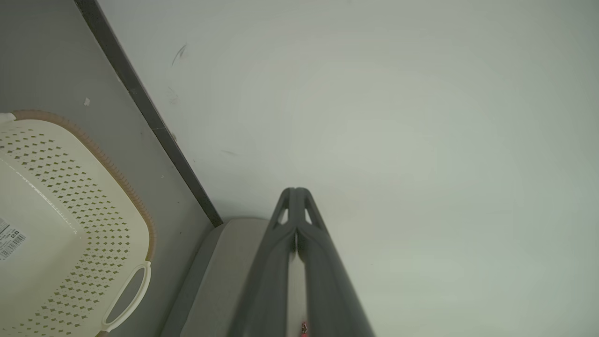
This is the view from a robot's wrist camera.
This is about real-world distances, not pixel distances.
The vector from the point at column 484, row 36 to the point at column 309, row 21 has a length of 286 millimeters.
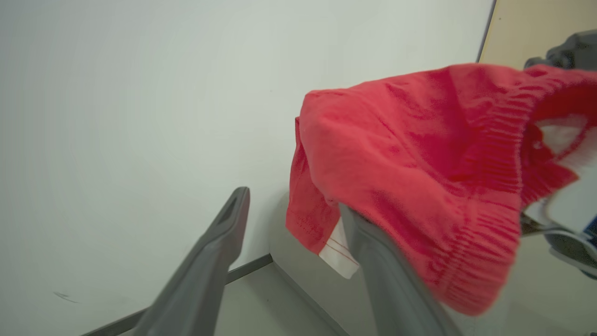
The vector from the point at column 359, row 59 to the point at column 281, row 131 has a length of 366 millimeters.
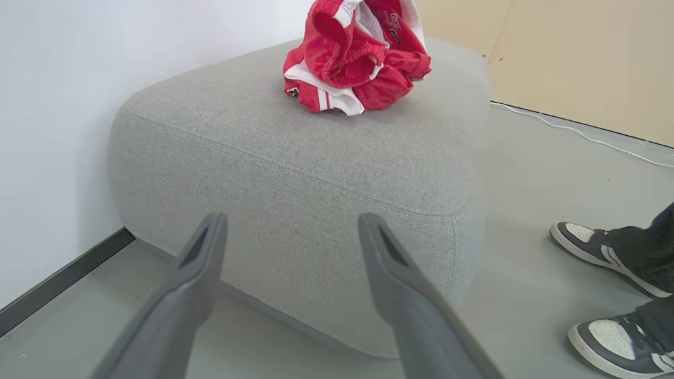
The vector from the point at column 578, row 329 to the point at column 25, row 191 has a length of 929 millimeters.
